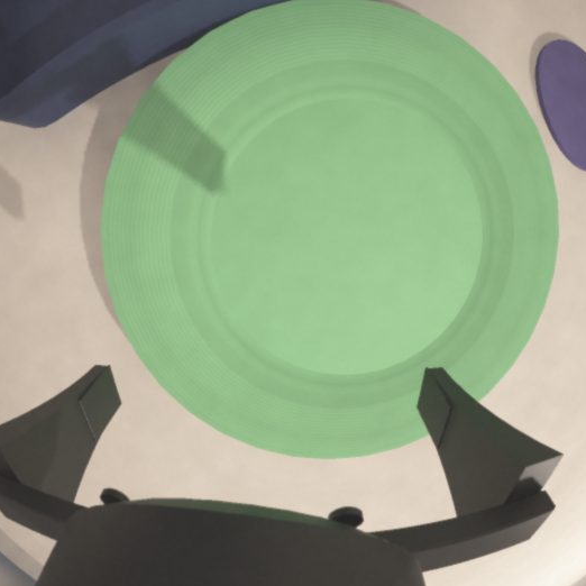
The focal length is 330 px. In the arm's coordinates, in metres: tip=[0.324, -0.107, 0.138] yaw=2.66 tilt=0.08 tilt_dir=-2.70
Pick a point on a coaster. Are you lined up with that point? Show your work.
Coaster: pixel (577, 106)
Spot straight below the gripper: (266, 329)
Offset right in the image ≈ 0.189 m
Offset up in the image ≈ 0.133 m
Image right, in the arm's axes = (cos(yaw), sin(yaw)) = (cos(2.66), sin(2.66)) = (-0.886, 0.463)
Image up, in the arm's axes = (-sin(yaw), cos(yaw)) = (-0.463, -0.886)
Move = offset right × image right + offset up × image up = 0.189 × (-0.886, 0.463) + 0.133 × (-0.463, -0.886) = (-0.229, -0.030) m
Target = tip + move = (0.324, -0.107) + (-0.229, -0.030) = (0.095, -0.137) m
Length of the move = √((-0.229)² + (-0.030)²) = 0.231 m
Lined up (within 0.02 m)? 0.231 ≥ 0.02, so no
